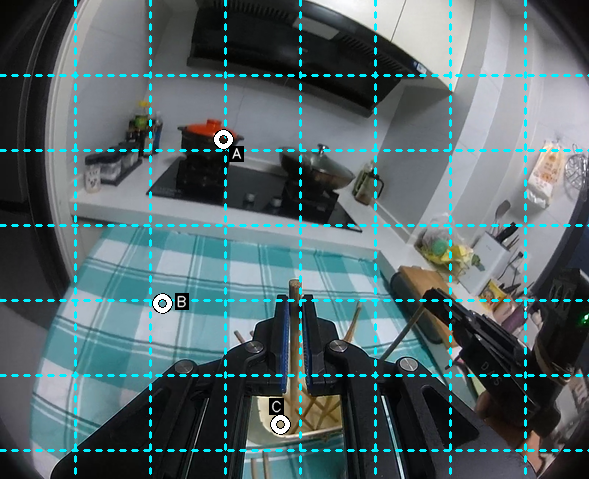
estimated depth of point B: 38.3 centimeters.
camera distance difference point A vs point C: 40.1 centimeters.
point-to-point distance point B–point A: 54.3 centimeters.
